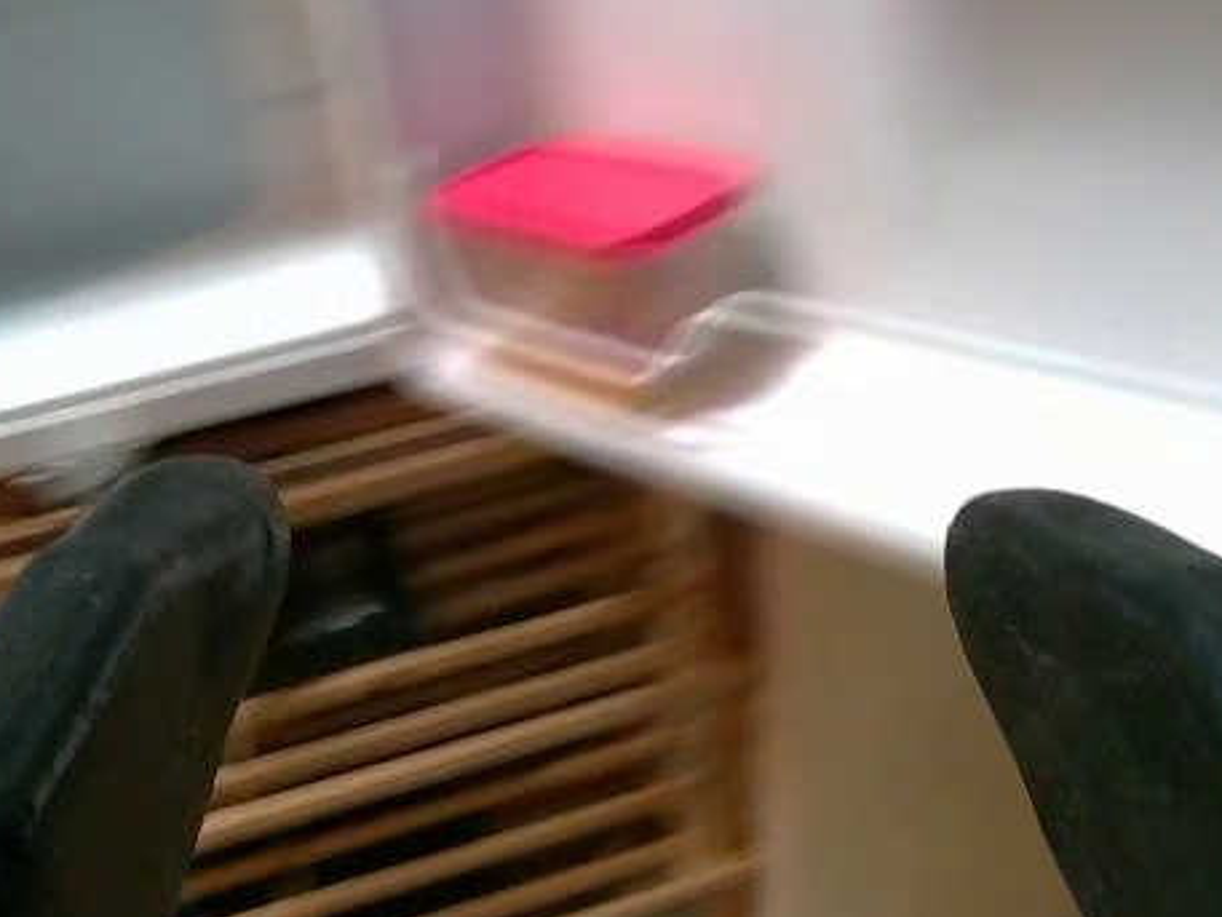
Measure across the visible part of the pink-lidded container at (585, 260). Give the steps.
Real size: about 6.9 cm
Edges: (572, 357), (602, 140)
Size in pixels = sqrt((602 - 572)^2 + (357 - 140)^2) = 219 px
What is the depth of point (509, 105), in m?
0.337
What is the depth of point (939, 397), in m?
0.300
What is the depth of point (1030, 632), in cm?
8.7
